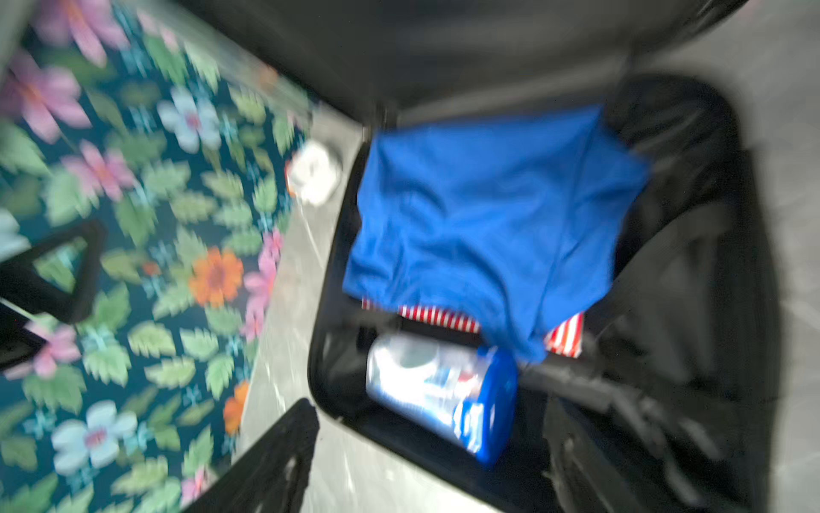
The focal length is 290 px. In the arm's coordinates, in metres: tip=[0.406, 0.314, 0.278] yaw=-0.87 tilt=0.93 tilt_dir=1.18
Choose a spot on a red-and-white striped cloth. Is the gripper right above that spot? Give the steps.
Red-and-white striped cloth: at (562, 340)
Spot straight below the gripper: (545, 370)
Offset right in the image ≈ 0.018 m
Offset up in the image ≈ 0.025 m
Image right, in the arm's axes = (cos(yaw), sin(yaw)) = (cos(-0.87), sin(-0.87)) = (0.645, -0.764)
Image up, in the arm's axes = (-sin(yaw), cos(yaw)) = (0.764, 0.645)
Move = offset right × image right + offset up × image up = 0.018 × (0.645, -0.764) + 0.025 × (0.764, 0.645) = (0.031, 0.002) m
Goal = tip + move = (0.406, 0.314) + (0.031, 0.002) = (0.437, 0.316) m
Length of the move = √(0.031² + 0.002²) = 0.031 m
Lined up (within 0.02 m)? 0.031 ≥ 0.02, so no
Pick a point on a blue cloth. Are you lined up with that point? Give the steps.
Blue cloth: at (493, 205)
Spot straight below the gripper: (545, 370)
Offset right in the image ≈ -0.019 m
Offset up in the image ≈ 0.145 m
Image right, in the arm's axes = (cos(yaw), sin(yaw)) = (cos(-0.87), sin(-0.87)) = (0.645, -0.764)
Image up, in the arm's axes = (-sin(yaw), cos(yaw)) = (0.764, 0.645)
Move = offset right × image right + offset up × image up = -0.019 × (0.645, -0.764) + 0.145 × (0.764, 0.645) = (0.099, 0.108) m
Goal = tip + move = (0.406, 0.314) + (0.099, 0.108) = (0.505, 0.422) m
Length of the move = √(0.099² + 0.108²) = 0.147 m
Lined up (within 0.02 m)? 0.147 ≥ 0.02, so no
